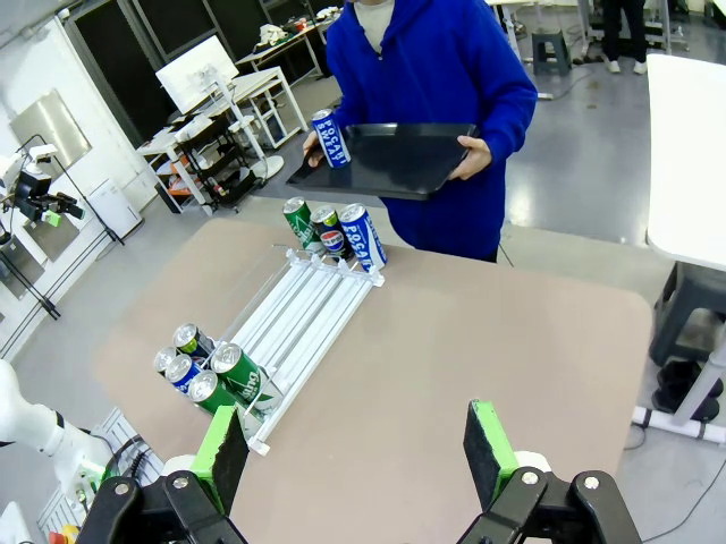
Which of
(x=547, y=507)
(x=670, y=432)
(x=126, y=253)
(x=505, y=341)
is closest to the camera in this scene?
(x=547, y=507)

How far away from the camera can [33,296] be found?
10.906 ft

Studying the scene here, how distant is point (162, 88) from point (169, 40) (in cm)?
60.5

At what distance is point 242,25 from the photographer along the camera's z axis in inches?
175.00

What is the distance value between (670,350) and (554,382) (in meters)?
1.097

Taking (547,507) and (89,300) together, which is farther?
(89,300)

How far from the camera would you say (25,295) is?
324.8cm

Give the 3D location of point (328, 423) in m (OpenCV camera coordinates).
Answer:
(-0.054, 0.212, 0.600)

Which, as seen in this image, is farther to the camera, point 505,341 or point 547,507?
point 505,341

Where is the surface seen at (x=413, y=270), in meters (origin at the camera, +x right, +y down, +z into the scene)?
(0.091, -0.024, 0.760)

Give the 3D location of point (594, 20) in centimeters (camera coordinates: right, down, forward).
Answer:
(245.0, -278.6, 326.0)

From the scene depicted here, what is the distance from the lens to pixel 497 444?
0.106 meters

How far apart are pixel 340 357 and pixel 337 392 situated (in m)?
0.067

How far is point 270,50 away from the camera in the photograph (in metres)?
3.799

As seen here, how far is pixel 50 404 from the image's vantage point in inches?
93.86

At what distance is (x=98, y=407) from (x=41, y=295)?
7.045ft

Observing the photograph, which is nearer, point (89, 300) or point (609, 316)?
point (609, 316)

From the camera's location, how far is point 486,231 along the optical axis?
98.8 centimetres

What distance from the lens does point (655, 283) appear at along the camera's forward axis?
4.947 feet

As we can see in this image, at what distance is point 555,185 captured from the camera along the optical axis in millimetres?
2156

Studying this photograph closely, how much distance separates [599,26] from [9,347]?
7.020 metres

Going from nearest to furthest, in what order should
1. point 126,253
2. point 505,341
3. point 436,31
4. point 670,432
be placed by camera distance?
point 505,341 < point 436,31 < point 670,432 < point 126,253

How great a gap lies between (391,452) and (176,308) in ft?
2.219
